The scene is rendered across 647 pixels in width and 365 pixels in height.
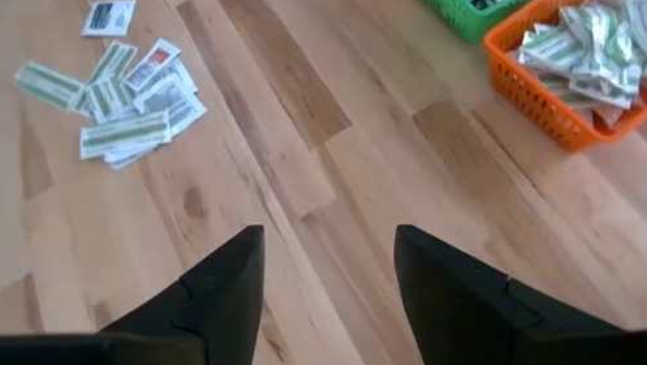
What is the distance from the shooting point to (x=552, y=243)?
0.314m

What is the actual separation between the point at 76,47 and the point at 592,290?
0.525m

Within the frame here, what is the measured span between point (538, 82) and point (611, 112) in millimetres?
68

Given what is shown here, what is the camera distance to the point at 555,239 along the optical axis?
31.5 centimetres

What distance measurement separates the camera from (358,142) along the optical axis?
0.360 meters

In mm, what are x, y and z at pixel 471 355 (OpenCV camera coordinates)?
(24, 28, 72)

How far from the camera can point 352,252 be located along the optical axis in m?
0.329

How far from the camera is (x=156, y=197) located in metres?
0.364

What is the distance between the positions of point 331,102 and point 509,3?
0.159 metres

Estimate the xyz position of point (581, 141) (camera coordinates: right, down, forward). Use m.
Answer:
(0.180, -0.029, 0.305)

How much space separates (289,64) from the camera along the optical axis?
39.7cm

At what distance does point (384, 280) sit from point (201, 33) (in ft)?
0.997

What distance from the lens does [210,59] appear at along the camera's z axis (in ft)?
1.347

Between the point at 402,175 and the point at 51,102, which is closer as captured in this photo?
the point at 402,175

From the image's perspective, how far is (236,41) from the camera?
1.360 feet

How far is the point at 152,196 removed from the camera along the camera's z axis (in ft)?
1.197

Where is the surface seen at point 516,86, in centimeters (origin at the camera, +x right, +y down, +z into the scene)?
(14.5, -7.3, 32.5)

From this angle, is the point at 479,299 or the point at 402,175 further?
the point at 402,175

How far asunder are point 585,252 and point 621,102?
0.106m

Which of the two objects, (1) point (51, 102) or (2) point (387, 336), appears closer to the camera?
(2) point (387, 336)

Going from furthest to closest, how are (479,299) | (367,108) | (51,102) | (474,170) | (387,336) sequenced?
(51,102) > (367,108) > (474,170) > (387,336) > (479,299)

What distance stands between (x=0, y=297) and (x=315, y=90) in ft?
1.088

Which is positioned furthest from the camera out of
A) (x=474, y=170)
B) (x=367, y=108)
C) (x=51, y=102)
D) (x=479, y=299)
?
(x=51, y=102)
